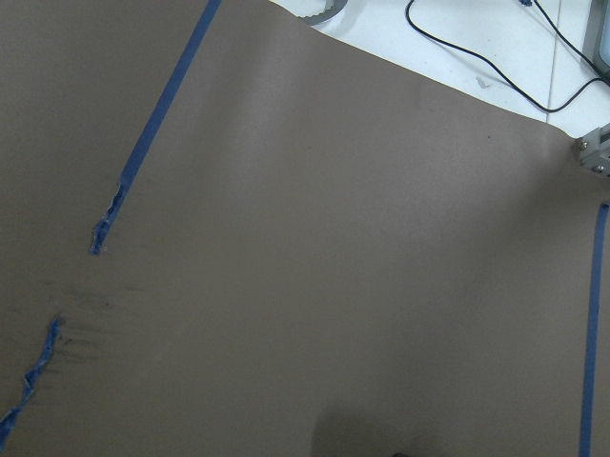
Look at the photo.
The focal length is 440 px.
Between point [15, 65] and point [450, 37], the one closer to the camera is point [15, 65].
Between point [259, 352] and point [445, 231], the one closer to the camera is point [259, 352].
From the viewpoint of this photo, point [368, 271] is 13.8 inches away.
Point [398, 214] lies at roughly 14.6 inches from the camera.
